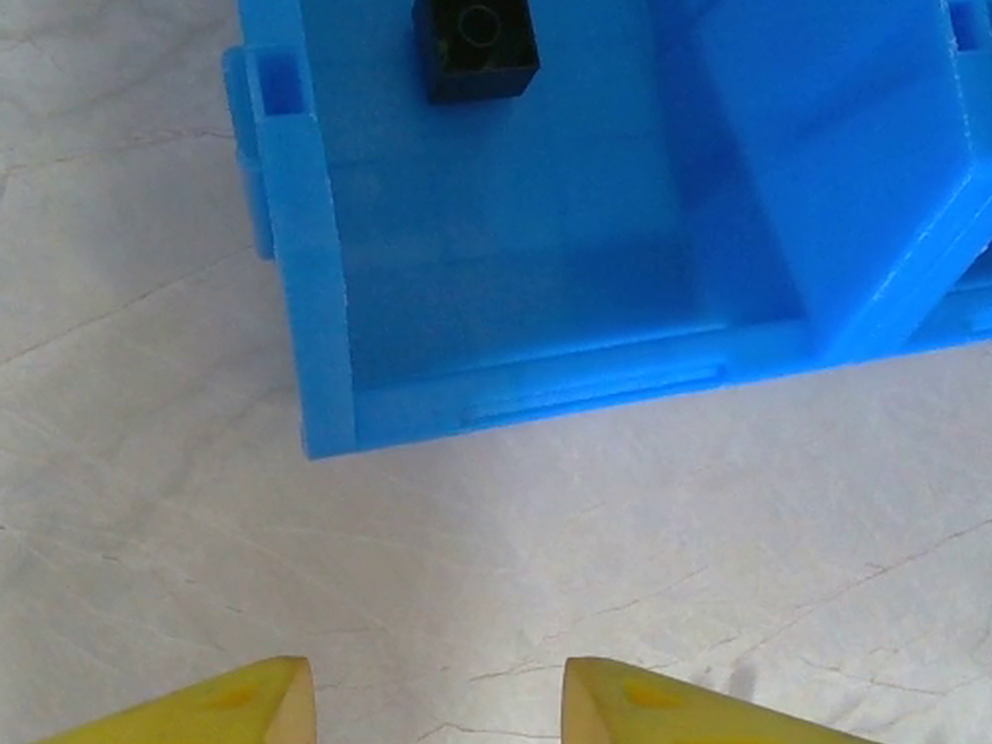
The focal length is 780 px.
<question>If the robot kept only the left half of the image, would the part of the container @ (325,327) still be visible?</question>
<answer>Yes.</answer>
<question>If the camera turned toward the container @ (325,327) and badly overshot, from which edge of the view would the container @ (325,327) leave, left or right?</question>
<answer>Right.</answer>
